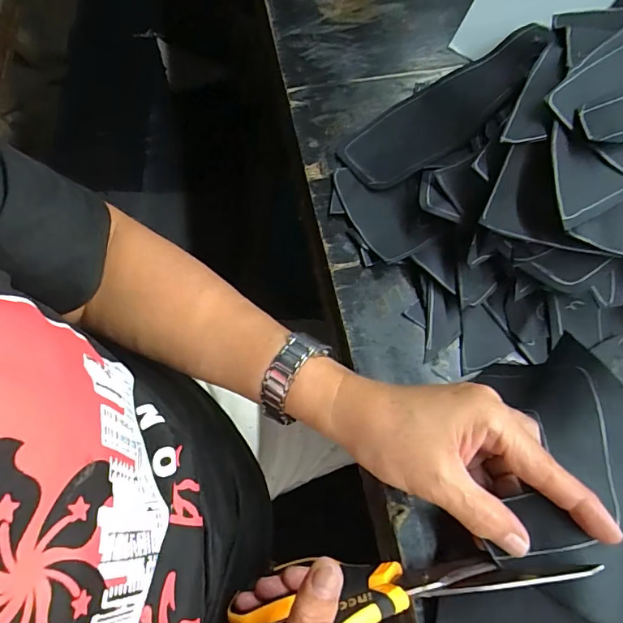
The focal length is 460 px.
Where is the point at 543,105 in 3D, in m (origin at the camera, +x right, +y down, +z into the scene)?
(0.138, -0.124, 0.275)

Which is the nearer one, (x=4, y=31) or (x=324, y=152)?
(x=324, y=152)

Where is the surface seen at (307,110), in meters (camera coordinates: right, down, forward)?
(-0.004, -0.176, 0.400)

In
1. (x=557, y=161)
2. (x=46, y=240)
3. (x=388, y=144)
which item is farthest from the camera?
(x=388, y=144)

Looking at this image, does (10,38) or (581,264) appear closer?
(581,264)

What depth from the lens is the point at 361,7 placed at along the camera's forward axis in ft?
1.414

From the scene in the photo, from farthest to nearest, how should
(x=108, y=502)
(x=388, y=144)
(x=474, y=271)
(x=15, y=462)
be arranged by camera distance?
(x=388, y=144)
(x=474, y=271)
(x=108, y=502)
(x=15, y=462)

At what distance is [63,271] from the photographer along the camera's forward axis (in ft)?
0.814

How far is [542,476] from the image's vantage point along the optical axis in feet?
0.766

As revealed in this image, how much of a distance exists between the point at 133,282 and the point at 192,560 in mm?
162

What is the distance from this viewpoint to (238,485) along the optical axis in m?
0.339

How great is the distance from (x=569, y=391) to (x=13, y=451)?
0.267 meters

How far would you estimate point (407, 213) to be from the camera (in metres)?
0.343

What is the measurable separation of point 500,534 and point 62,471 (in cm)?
20.6

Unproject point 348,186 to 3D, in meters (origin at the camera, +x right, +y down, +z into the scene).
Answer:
(0.029, -0.099, 0.364)

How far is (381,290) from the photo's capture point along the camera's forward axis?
13.33 inches

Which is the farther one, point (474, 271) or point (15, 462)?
point (474, 271)

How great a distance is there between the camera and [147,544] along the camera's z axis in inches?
8.16

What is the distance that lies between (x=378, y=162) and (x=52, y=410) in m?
0.288

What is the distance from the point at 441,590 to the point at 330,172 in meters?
0.295

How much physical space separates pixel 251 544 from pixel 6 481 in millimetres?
206

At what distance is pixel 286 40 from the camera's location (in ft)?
1.397

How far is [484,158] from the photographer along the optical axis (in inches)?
11.66
